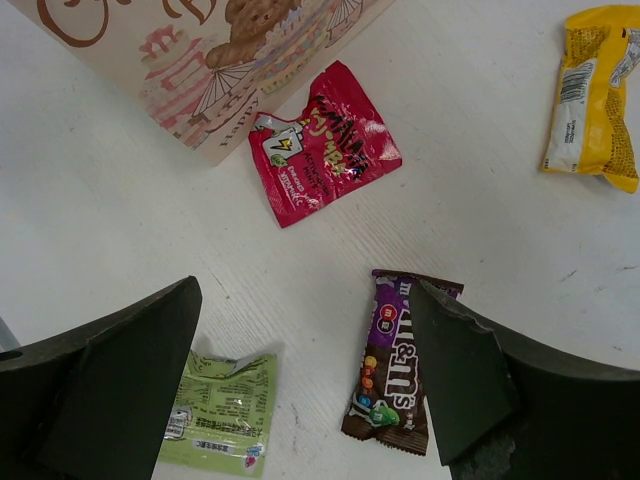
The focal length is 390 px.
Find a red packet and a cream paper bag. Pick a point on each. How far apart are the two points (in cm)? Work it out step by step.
Red packet: pixel (312, 159), depth ≈ 29.0 cm
Cream paper bag: pixel (205, 64), depth ≈ 18.6 cm
Offset in the image plane ≈ 5.4 cm
Depth offset = 29.0 - 18.6 = 10.4 cm
Total distance = √(offset in the image plane² + depth offset²) = √(5.4² + 10.4²) = 11.7 cm
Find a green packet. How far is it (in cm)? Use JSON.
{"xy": [218, 425], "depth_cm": 29.0}
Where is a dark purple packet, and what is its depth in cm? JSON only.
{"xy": [385, 412], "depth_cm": 27.2}
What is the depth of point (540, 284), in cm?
29.0
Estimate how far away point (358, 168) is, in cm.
29.1
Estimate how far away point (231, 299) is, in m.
0.298
